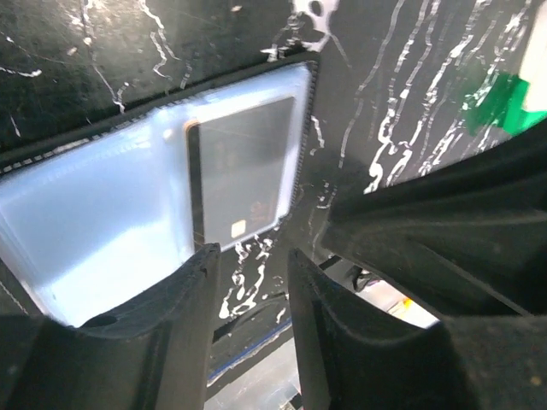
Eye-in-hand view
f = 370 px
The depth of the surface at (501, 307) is 142 millimetres.
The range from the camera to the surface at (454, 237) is 136 millimetres.
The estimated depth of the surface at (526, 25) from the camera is 334 millimetres.
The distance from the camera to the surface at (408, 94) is 268 millimetres.
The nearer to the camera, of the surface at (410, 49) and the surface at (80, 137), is the surface at (80, 137).
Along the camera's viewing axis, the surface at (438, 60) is 264 millimetres out.
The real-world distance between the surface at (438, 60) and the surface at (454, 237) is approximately 178 millimetres.
